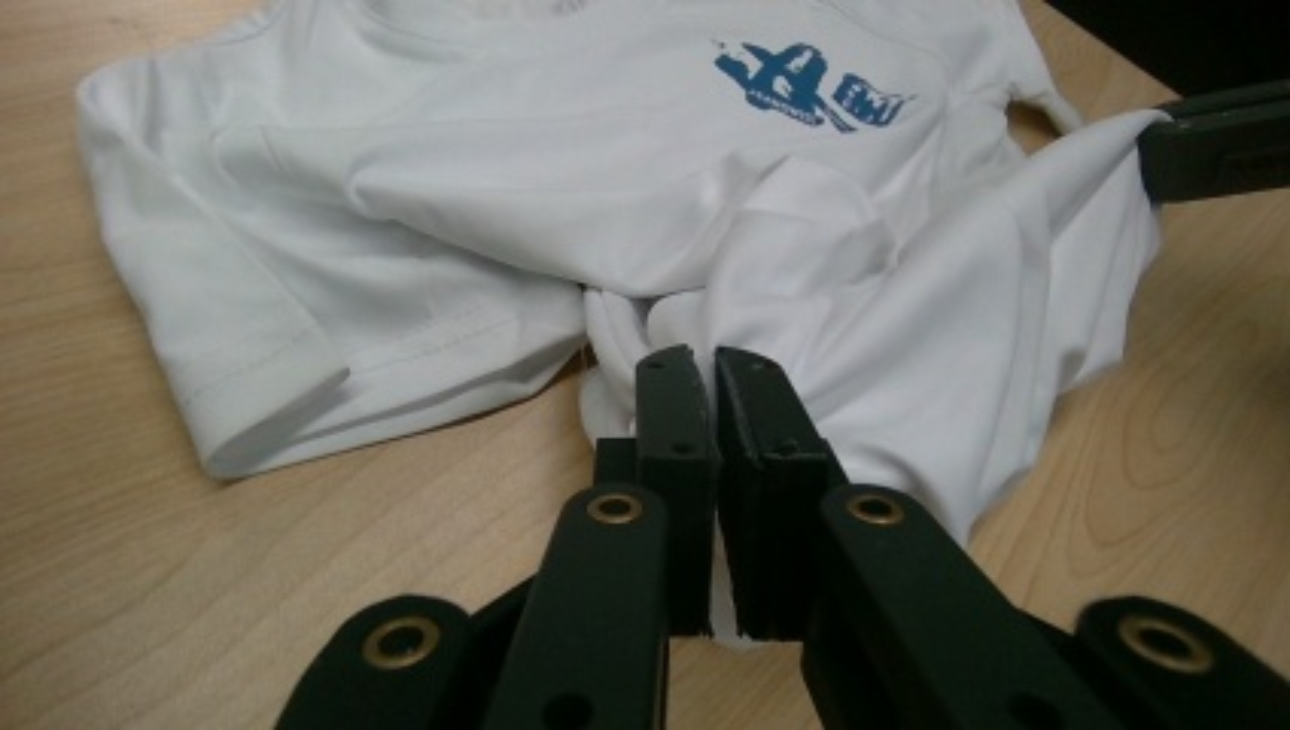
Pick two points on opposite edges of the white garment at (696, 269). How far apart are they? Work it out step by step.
Physical size ≈ 26.0 cm
Edge pixels: (120, 269), (1139, 269)
Size in the image = 1139 - 120 = 1019 px
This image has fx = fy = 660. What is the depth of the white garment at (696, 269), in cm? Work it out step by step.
Depth = focal length × physical size / size in the image = 660 × 26.0 / 1019 = 16.8 cm
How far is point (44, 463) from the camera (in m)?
0.132
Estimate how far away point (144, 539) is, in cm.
12.9
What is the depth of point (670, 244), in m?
0.180
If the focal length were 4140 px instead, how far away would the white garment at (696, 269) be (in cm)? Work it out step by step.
Depth = focal length × physical size / size in the image = 4140 × 26.0 / 1019 = 105.6 cm
